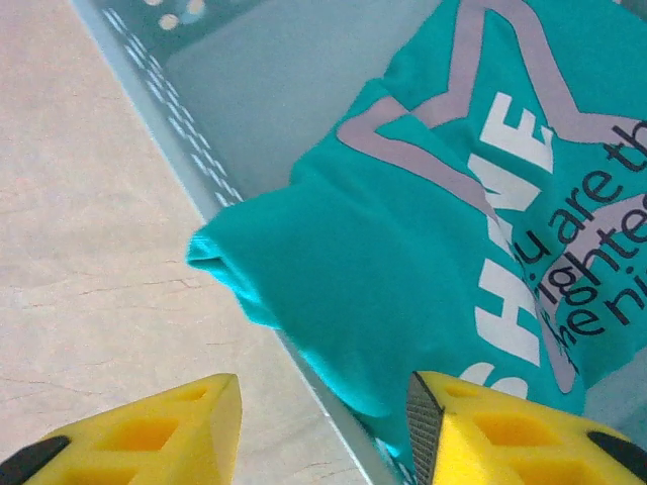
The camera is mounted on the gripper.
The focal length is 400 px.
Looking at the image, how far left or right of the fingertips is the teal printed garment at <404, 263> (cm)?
right: 2.2

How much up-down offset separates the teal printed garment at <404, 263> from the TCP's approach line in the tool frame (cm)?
up: 2.0

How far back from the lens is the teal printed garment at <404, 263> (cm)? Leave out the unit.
10.8

